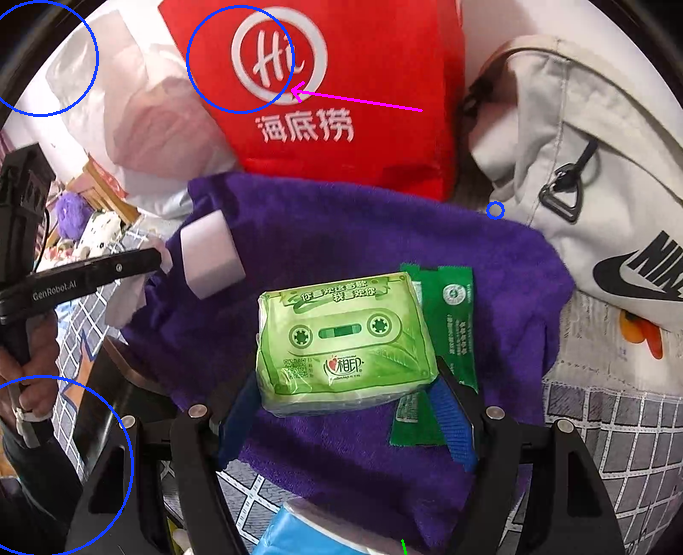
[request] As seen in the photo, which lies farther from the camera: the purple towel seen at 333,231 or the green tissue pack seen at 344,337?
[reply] the purple towel
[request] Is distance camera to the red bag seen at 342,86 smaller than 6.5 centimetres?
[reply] no
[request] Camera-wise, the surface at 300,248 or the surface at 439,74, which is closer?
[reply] the surface at 439,74
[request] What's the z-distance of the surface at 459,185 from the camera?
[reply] approximately 22.4 centimetres
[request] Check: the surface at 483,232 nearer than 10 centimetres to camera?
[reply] no
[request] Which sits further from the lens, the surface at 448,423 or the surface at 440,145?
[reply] the surface at 440,145
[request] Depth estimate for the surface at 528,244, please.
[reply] approximately 14.8 centimetres
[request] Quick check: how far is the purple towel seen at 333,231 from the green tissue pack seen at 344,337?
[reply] approximately 14.1 centimetres
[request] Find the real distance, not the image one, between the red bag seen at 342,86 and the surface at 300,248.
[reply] approximately 13.8 centimetres
